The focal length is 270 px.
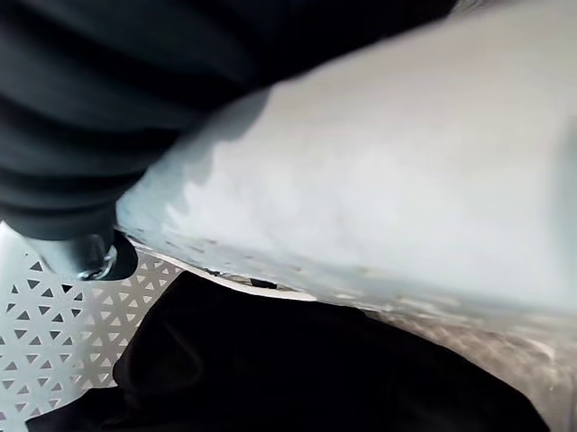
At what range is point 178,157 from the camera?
2.45 inches

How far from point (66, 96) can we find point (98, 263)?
8.1 cm

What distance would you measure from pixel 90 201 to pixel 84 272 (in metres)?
0.046

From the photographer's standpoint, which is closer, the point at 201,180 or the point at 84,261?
the point at 201,180

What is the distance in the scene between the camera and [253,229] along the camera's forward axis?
0.065 meters

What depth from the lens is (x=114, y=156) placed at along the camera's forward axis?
0.184ft

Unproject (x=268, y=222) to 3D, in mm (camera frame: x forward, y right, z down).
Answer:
(62, -3, -1)

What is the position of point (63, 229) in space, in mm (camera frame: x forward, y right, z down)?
(86, -69, 1)

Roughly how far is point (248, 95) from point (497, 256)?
0.051m

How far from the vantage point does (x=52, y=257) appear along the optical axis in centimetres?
9.9

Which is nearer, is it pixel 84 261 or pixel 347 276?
pixel 347 276

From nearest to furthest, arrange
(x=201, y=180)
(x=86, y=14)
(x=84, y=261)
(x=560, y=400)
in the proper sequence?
(x=86, y=14) < (x=201, y=180) < (x=84, y=261) < (x=560, y=400)

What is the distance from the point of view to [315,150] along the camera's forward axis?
0.046 meters

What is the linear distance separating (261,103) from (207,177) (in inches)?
0.81

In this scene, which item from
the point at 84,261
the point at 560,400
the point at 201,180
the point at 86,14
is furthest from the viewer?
the point at 560,400

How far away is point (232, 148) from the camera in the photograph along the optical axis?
53 mm

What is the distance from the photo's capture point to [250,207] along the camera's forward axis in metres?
0.061

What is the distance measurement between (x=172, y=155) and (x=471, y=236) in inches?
2.45

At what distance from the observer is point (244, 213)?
6.3cm

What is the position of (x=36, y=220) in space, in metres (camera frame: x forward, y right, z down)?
(0.071, -0.064, -0.002)

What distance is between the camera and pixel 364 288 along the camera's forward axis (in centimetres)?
7.2

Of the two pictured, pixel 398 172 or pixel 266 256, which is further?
pixel 266 256

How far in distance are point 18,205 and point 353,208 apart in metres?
0.076
